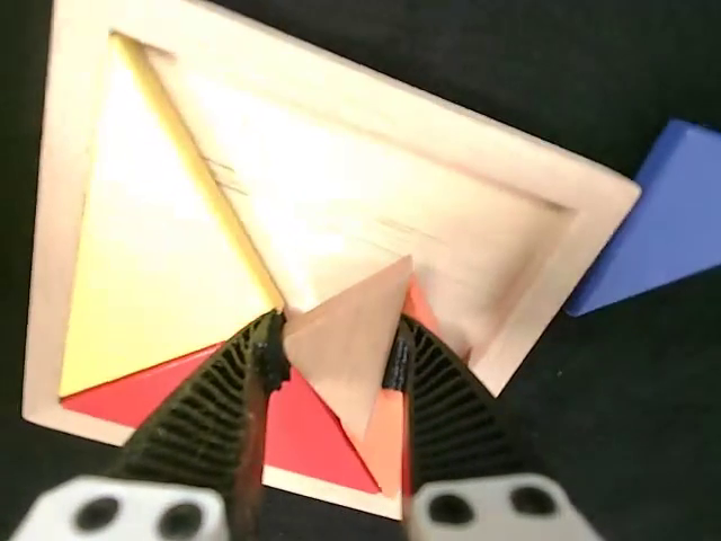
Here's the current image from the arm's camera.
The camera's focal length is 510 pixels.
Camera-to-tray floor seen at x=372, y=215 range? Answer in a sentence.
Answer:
The picture puts the tray floor seen at x=372, y=215 at a depth of 119 mm.
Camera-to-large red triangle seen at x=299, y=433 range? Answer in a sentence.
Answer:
The picture puts the large red triangle seen at x=299, y=433 at a depth of 148 mm.
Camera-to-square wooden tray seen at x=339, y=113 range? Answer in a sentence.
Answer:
The picture puts the square wooden tray seen at x=339, y=113 at a depth of 104 mm.
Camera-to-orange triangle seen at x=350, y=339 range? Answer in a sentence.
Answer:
The picture puts the orange triangle seen at x=350, y=339 at a depth of 117 mm.
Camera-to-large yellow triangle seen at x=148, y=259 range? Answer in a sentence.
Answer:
The picture puts the large yellow triangle seen at x=148, y=259 at a depth of 122 mm.
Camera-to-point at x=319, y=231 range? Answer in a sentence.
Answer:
The picture puts the point at x=319, y=231 at a depth of 122 mm.
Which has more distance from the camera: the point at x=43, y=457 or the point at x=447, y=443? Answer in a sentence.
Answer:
In terms of distance to the camera, between the point at x=447, y=443 and the point at x=43, y=457 the larger belongs to the point at x=43, y=457.
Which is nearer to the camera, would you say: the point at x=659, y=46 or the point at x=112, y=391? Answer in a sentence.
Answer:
Between the point at x=659, y=46 and the point at x=112, y=391, the lens is nearest to the point at x=659, y=46.
